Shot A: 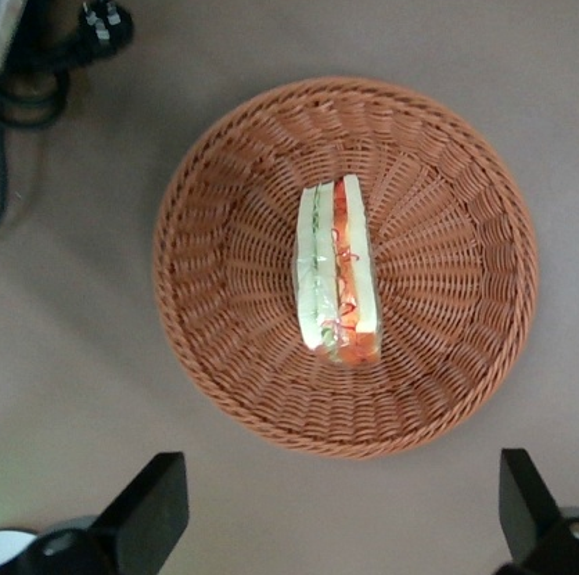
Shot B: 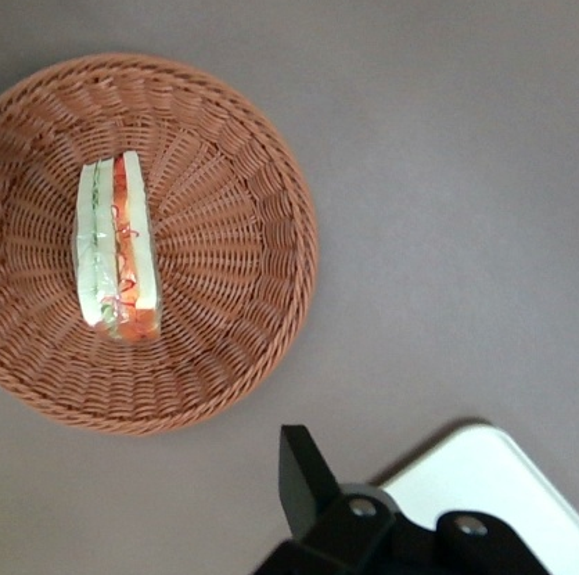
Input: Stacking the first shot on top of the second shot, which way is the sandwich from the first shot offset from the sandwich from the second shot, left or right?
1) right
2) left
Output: 1
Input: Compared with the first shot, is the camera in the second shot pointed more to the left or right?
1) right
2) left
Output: 1
